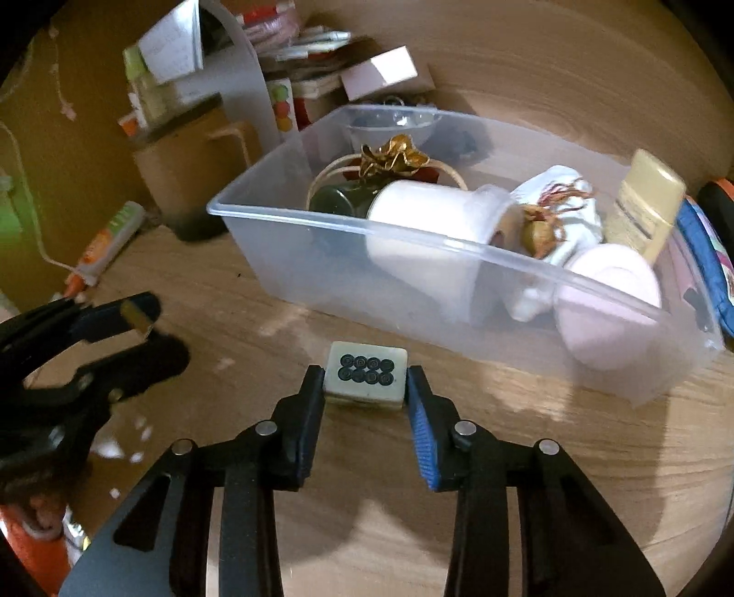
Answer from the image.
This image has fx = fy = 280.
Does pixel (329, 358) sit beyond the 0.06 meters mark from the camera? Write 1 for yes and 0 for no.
1
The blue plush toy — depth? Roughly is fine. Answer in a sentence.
I can't see the blue plush toy here.
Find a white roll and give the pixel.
(427, 216)
